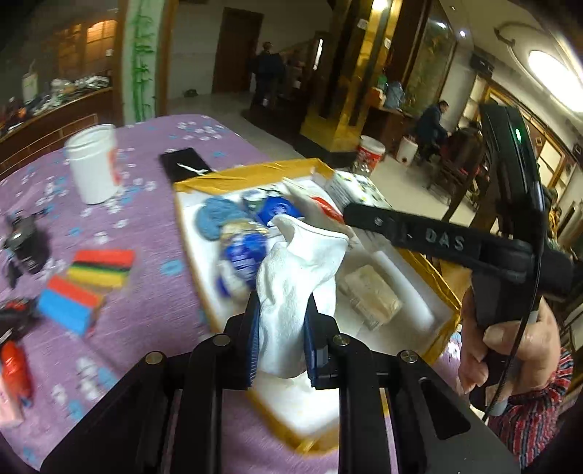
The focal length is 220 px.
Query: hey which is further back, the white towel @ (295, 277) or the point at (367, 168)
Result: the point at (367, 168)
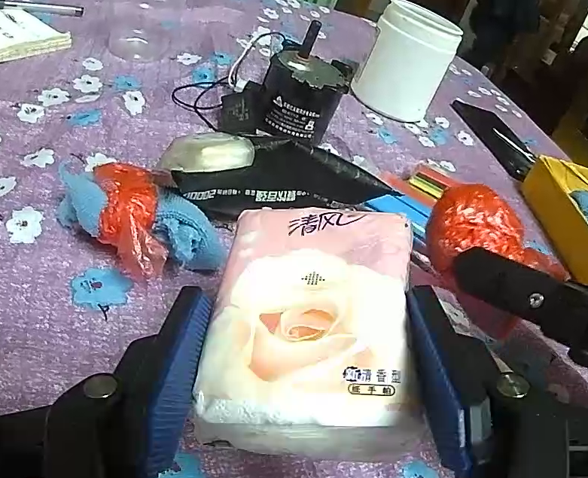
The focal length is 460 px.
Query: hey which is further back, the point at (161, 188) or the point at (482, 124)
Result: the point at (482, 124)
